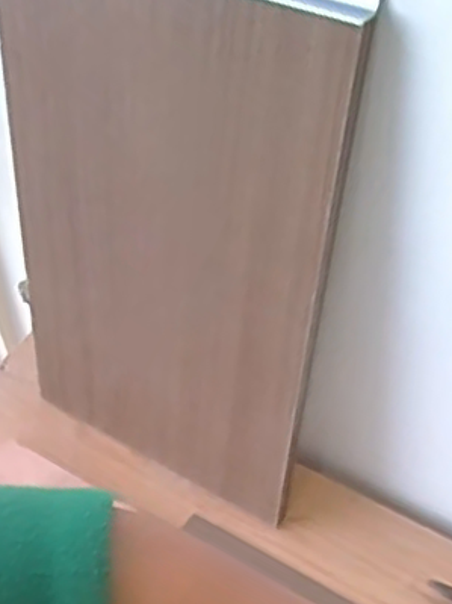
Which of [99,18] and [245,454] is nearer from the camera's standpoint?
[99,18]

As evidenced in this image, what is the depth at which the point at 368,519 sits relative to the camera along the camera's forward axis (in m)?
0.908

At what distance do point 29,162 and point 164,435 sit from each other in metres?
0.321

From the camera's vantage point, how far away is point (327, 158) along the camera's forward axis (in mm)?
628

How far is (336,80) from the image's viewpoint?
0.598 metres

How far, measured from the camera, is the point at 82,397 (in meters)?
0.972

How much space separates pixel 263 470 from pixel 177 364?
133mm

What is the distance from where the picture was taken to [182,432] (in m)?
0.913

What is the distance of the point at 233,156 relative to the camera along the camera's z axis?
0.678 m

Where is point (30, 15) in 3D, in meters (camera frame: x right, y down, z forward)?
(-0.156, -0.227, 0.715)

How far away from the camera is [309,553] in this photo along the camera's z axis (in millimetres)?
877

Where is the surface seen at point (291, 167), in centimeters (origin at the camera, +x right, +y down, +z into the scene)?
(4.7, -9.6, 64.9)

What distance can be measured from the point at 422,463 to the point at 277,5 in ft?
1.627

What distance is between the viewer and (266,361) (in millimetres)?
769

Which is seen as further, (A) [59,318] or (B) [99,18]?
(A) [59,318]

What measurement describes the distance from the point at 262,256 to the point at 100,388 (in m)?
0.307

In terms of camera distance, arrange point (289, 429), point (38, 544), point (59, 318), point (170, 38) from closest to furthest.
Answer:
point (38, 544) → point (170, 38) → point (289, 429) → point (59, 318)

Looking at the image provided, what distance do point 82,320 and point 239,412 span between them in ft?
0.639

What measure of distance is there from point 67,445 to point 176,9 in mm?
517

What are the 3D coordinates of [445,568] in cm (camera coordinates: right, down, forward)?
(21.8, 26.4, 85.6)

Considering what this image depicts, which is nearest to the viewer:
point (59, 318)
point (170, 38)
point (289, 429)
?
point (170, 38)

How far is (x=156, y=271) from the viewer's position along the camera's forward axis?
797 mm
